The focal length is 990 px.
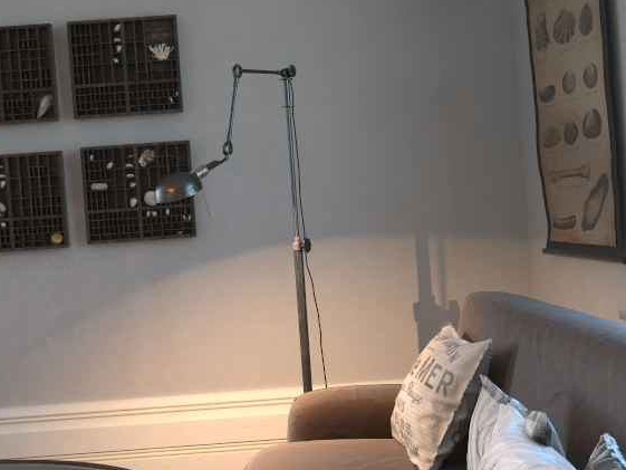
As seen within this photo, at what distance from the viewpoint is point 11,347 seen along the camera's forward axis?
4186mm

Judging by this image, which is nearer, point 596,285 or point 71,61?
point 596,285

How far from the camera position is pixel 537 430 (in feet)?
5.93

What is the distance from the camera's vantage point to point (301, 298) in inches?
138

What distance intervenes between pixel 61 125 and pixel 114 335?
36.8 inches

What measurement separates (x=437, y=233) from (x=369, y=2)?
1.05 metres

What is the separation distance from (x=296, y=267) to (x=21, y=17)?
172 centimetres

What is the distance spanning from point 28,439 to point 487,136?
237 cm

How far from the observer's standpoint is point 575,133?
3.64 m

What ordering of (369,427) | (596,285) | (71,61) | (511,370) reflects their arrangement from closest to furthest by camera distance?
(511,370), (369,427), (596,285), (71,61)

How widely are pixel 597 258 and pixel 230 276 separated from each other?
1.54 m

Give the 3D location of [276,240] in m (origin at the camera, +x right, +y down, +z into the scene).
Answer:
(-0.16, 0.02, 4.29)

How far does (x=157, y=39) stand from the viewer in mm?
4197

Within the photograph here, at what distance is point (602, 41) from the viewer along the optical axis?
11.0ft

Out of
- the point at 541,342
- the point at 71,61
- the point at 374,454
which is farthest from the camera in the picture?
the point at 71,61

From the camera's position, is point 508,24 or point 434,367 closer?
point 434,367

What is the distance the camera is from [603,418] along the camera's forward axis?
1993mm

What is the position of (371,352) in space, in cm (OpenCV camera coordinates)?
(25, 51, 434)

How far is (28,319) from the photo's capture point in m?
4.19

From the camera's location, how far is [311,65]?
429 centimetres

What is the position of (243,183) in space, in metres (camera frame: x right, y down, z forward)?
(-0.30, -0.22, 4.27)

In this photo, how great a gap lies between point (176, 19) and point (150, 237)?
941 millimetres
